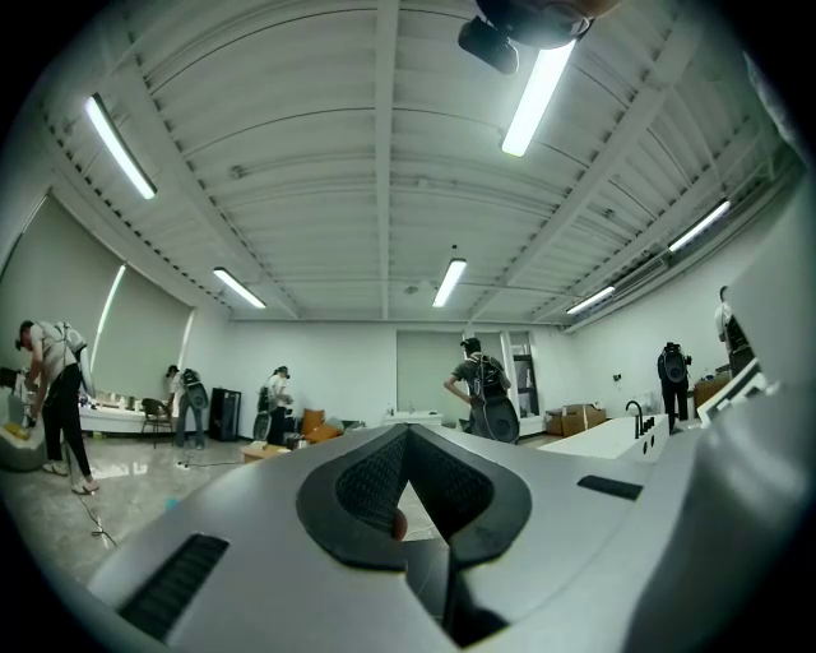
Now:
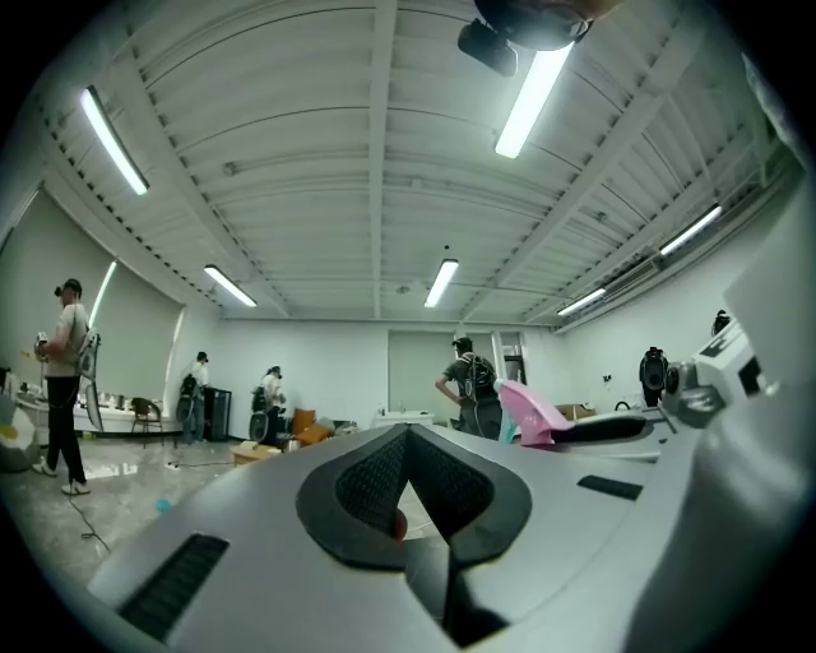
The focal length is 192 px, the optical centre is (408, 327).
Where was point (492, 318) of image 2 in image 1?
[501, 317]
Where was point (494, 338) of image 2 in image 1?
[502, 338]
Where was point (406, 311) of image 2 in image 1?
[414, 311]
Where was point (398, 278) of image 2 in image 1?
[406, 278]
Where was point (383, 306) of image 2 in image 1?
[391, 307]
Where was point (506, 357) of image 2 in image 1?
[515, 357]
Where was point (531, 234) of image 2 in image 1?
[539, 232]
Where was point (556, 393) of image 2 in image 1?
[566, 392]
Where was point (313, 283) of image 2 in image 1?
[321, 285]
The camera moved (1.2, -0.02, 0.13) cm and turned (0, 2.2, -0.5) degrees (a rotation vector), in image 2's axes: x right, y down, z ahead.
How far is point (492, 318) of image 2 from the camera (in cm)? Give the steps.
In image 1: (501, 317)
Lens distortion: small
Without the rotation = (501, 317) rotated by (0, -2.2, 0.5) degrees = (492, 318)
Parallax in x = 492 − 492 = 0 px, too small to triangulate
Depth by eye ≈ 432.8 cm
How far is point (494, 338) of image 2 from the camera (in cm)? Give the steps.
In image 1: (502, 338)
Lens distortion: small
Without the rotation = (502, 338) rotated by (0, -2.2, 0.5) degrees = (493, 339)
Parallax in x = 493 − 494 = -1 px, too small to triangulate
Depth by eye ≈ 446.8 cm
